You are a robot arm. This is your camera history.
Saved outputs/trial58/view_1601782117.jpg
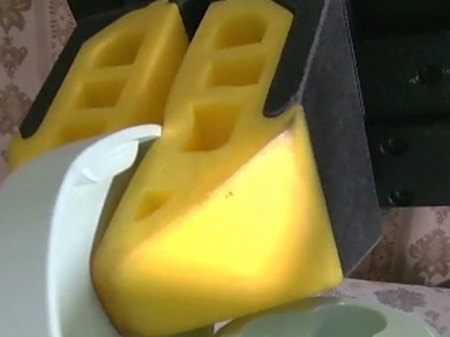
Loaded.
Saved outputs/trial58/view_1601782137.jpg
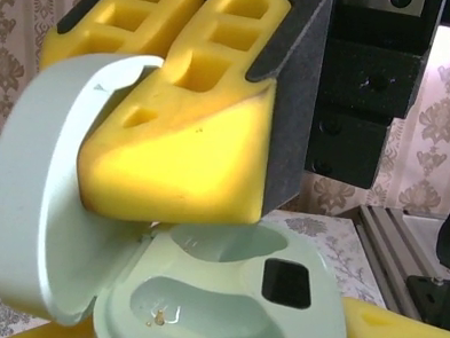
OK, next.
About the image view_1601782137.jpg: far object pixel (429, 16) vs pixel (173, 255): pixel (429, 16)
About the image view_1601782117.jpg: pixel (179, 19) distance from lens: 0.115 m
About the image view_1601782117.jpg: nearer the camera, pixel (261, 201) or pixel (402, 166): pixel (261, 201)
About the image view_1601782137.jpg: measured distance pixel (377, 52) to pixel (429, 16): 0.016 m
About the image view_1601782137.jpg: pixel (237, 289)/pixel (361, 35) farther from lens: pixel (361, 35)
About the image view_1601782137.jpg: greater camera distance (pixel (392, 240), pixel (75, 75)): pixel (392, 240)
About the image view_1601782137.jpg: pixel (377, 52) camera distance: 0.127 m
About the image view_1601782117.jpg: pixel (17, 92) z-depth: 0.772 m
